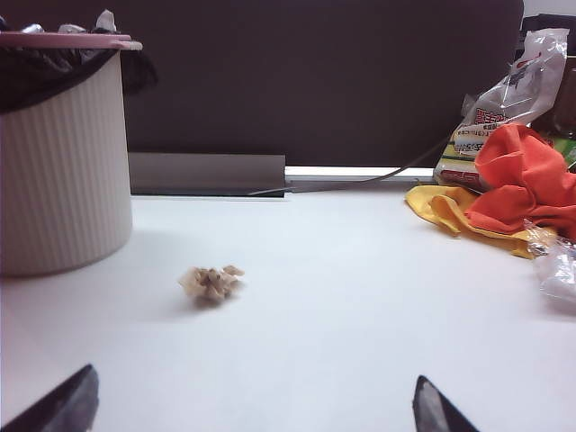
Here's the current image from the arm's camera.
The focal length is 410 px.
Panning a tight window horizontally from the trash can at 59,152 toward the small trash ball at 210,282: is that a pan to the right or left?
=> Right
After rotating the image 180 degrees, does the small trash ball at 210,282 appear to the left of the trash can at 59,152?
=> Yes
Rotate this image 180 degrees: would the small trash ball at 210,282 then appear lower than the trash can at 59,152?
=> No
